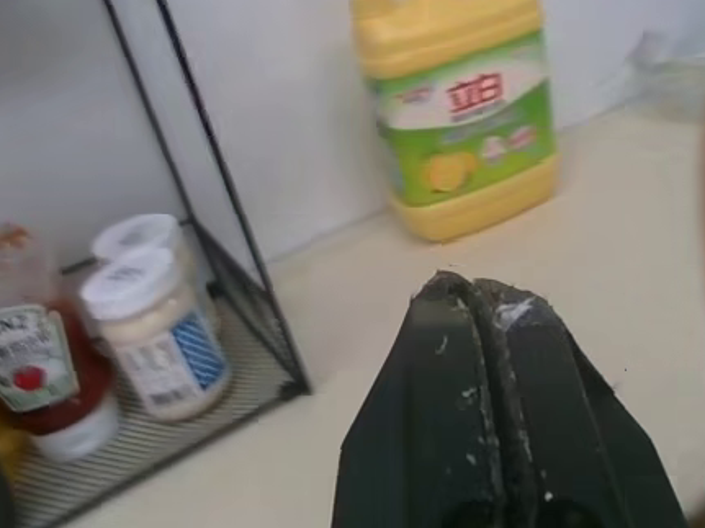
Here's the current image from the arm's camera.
**Depth order question: does the ketchup bottle at pixel [25, 355] come after the spot at [625, 71] going away from the camera?**
no

**Figure out whether the spot at [175, 208] or the spot at [159, 509] is nearer the camera.**
the spot at [159, 509]

**How far back is the spot at [594, 92] relative to the spot at [85, 355], as seen by the camera? I need it in m.**
approximately 0.286 m

**What's the depth of the spot at [128, 419] in this frame? I need it in m.**
approximately 0.460 m

**camera to the spot at [193, 317] distance pls
I need it in m.**
approximately 0.424 m

